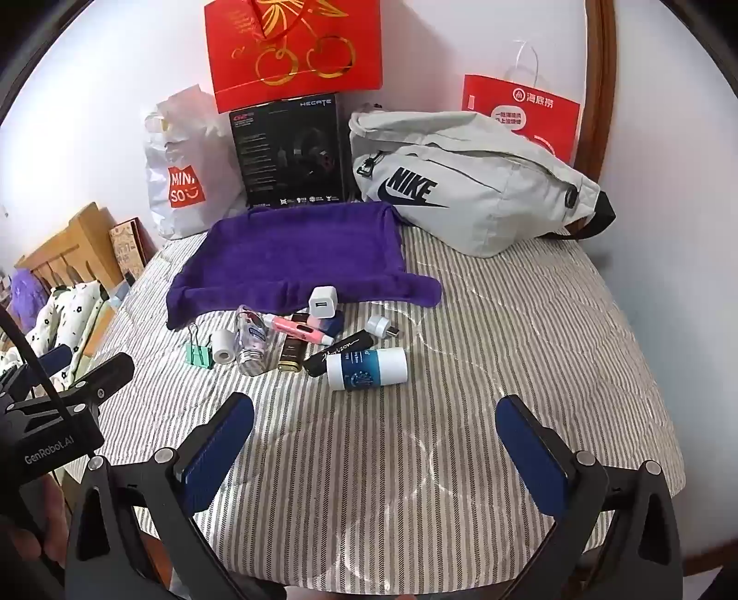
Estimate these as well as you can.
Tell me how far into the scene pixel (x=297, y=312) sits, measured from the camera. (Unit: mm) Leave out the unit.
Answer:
352
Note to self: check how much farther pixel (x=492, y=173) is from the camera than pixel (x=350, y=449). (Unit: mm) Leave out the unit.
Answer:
88
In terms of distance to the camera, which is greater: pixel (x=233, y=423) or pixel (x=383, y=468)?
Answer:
pixel (x=383, y=468)
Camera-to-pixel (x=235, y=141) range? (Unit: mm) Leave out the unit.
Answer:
432
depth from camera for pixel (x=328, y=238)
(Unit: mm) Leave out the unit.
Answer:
454
